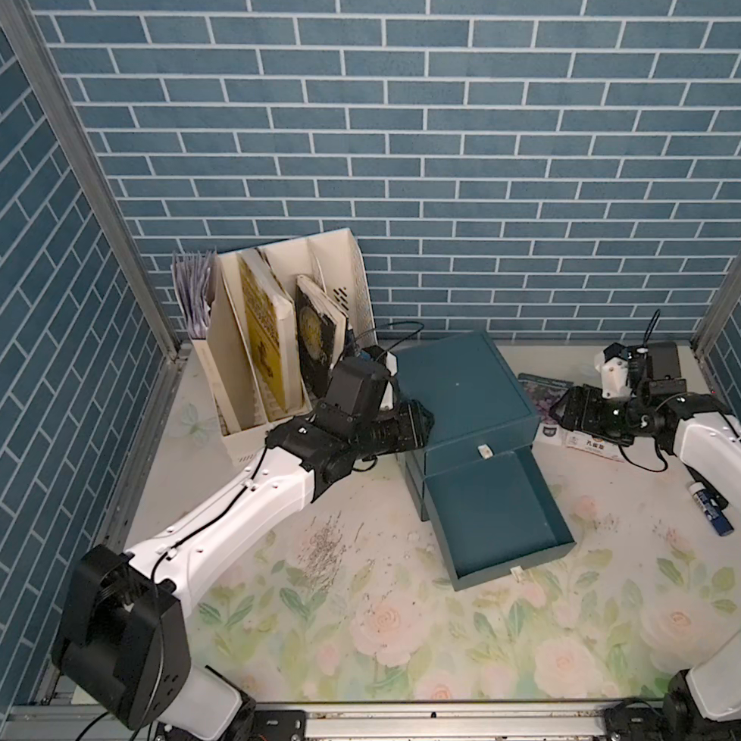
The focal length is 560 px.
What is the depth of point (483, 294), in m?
1.18
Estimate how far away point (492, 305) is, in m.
1.20
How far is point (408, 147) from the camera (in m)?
0.93
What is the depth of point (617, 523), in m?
0.97
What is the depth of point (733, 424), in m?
0.62
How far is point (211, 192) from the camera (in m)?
0.99
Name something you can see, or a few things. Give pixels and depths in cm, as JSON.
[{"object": "yellow cover book", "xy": [276, 337], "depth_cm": 95.7}, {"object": "purple striped folder", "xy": [194, 271], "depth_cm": 92.5}, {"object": "dark sunflower cover book", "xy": [321, 323], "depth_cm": 100.3}, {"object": "small blue white tube", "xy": [712, 510], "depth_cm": 96.4}]
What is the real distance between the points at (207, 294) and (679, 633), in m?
0.90
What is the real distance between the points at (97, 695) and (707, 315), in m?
1.25
